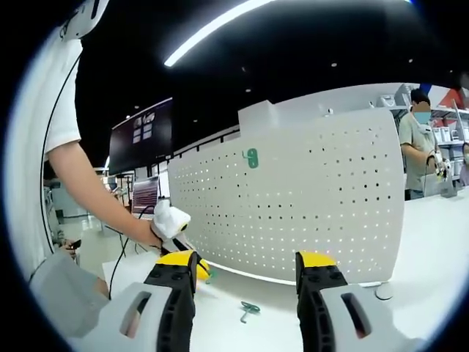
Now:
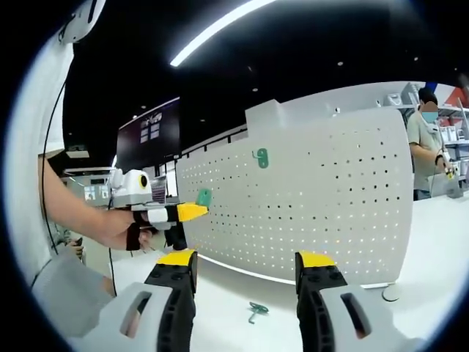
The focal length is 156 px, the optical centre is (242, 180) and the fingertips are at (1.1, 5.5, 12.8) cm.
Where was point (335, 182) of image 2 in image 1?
[326, 182]
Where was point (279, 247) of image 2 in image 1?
[270, 247]
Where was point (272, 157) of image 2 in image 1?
[263, 157]
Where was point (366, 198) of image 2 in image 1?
[356, 197]
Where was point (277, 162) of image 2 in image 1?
[268, 162]
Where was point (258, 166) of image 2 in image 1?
[248, 166]
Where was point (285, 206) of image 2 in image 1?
[275, 206]
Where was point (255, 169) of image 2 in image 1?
[245, 169]
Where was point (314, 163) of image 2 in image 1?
[305, 163]
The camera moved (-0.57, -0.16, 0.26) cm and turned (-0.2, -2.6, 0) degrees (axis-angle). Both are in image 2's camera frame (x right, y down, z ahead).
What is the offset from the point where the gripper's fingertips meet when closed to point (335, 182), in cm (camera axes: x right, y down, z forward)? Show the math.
In image 1: (326, 182)
Lens distortion: too large to triangulate
Depth by eye ≈ 25.5 cm
Right of the camera ≈ 17.5 cm
Down from the camera ≈ 0.5 cm
Offset = (right, down, depth) - fingertips = (17.5, 0.5, 25.5) - (1.1, 5.5, 12.8) = (16.4, -5.0, 12.7) cm
Between the fingers? no
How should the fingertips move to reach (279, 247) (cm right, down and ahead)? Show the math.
In image 1: (270, 247)
Lens distortion: small
Without the rotation = (270, 247) rotated by (0.2, 2.6, 0) degrees = (277, 247)
Shift in x = 277 - 279 = -2 px, too small to triangulate
Depth by eye ≈ 33.3 cm
Right of the camera ≈ 8.6 cm
Down from the camera ≈ 15.8 cm
Offset = (right, down, depth) - fingertips = (8.6, 15.8, 33.3) - (1.1, 5.5, 12.8) = (7.5, 10.3, 20.5) cm
Between the fingers? no
